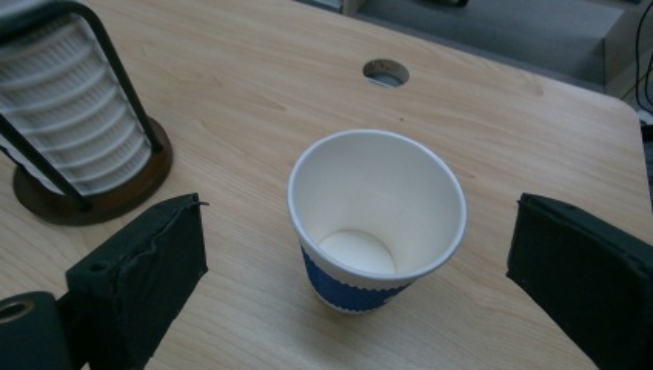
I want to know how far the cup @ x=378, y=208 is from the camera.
roughly 21.1 centimetres
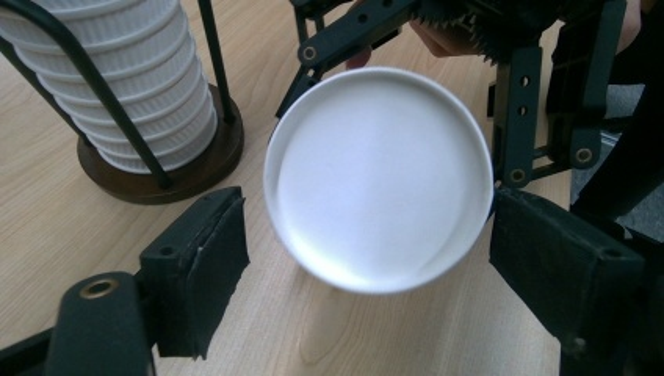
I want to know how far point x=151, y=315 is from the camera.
roughly 6.6 centimetres
